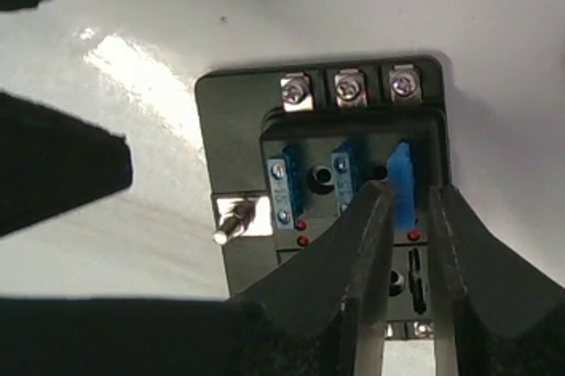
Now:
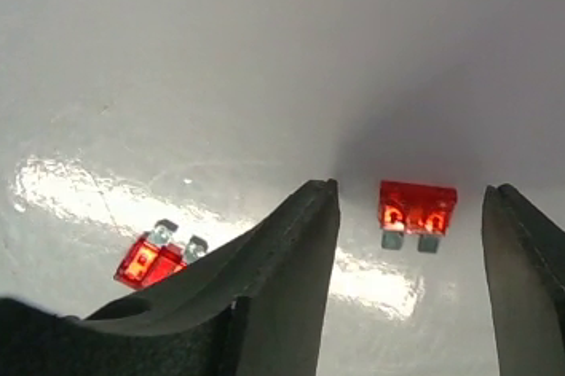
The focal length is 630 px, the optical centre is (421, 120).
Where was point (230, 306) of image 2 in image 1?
on the gripper
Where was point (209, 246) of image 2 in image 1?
out of view
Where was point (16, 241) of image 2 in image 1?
out of view
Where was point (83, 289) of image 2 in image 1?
[514, 59]
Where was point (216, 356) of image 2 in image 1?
on the gripper
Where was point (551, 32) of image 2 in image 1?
out of view
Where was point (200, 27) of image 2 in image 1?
out of view
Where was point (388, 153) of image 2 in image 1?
out of view
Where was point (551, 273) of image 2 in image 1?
on the gripper
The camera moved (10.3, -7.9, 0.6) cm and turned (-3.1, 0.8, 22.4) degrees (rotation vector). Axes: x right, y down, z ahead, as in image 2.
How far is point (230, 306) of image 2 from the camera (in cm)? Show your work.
In image 1: it moves with the camera, so can't triangulate
Depth by eye ~ 7.3 cm
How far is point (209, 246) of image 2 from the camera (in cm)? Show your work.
In image 1: out of view, so can't triangulate
Depth by eye ~ 16.3 cm
